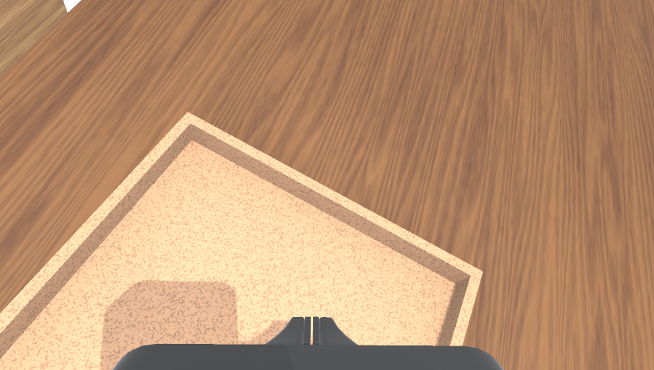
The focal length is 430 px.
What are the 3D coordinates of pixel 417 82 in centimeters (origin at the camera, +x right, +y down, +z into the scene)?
(5.6, -6.4, 27.0)

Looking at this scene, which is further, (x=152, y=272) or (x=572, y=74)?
(x=572, y=74)

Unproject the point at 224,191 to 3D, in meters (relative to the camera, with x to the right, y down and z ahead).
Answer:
(-0.048, 0.003, 0.200)

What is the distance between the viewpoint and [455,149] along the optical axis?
24.9cm

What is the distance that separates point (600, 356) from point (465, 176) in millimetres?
107

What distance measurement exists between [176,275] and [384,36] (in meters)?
0.199

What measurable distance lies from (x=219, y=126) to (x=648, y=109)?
0.297 meters

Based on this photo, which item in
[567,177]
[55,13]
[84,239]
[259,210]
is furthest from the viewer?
[55,13]

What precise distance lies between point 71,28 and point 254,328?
187 millimetres

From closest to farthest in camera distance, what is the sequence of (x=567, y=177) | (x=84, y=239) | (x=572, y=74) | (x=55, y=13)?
(x=84, y=239)
(x=567, y=177)
(x=572, y=74)
(x=55, y=13)

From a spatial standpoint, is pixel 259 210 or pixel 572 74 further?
pixel 572 74

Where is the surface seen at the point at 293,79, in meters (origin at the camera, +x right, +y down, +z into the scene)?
(-0.019, -0.061, 0.248)

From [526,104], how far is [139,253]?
0.806 feet

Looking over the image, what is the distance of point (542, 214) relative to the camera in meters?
0.239

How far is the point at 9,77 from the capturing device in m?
0.209

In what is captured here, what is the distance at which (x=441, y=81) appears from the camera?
0.902 ft

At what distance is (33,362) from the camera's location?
0.497 feet

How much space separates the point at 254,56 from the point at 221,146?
7.4cm

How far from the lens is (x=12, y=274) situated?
16.7cm

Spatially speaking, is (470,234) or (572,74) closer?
(470,234)

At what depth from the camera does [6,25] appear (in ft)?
2.114

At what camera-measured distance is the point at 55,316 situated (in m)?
0.160

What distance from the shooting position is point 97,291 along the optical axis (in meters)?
0.167
